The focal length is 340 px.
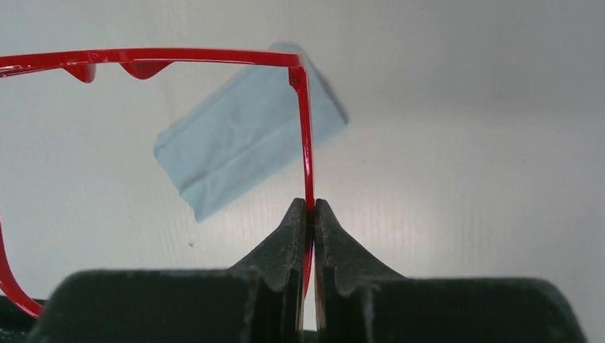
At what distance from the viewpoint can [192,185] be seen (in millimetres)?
255

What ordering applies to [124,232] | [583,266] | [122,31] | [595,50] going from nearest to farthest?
1. [595,50]
2. [583,266]
3. [122,31]
4. [124,232]

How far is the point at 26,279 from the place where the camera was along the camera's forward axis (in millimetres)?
333

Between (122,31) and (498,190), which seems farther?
(122,31)

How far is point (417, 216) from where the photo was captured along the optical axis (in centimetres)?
22.1

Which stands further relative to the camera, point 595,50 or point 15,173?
point 15,173

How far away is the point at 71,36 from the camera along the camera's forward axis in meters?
0.247

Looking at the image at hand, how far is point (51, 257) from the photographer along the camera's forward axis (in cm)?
31.7

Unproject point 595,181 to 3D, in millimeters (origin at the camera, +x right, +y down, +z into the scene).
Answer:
(170, 6, 189)

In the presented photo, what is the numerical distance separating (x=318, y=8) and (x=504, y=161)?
14.4 cm

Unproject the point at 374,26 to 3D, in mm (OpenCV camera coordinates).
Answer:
(42, -85, 196)

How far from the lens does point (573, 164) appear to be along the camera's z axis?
190 mm

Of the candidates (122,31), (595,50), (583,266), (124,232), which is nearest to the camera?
(595,50)

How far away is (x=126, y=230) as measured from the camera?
11.25 inches

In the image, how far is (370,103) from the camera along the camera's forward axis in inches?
8.22

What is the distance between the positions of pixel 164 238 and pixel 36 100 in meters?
0.146

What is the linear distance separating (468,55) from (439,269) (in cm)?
13.9

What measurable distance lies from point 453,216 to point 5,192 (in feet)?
1.216

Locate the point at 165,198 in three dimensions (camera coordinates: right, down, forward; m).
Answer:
(-0.106, 0.021, 0.267)

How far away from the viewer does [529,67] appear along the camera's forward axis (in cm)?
18.2

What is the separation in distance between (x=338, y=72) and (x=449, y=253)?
13.9cm

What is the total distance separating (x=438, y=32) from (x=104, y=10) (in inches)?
8.70

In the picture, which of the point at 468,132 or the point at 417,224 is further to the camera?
the point at 417,224
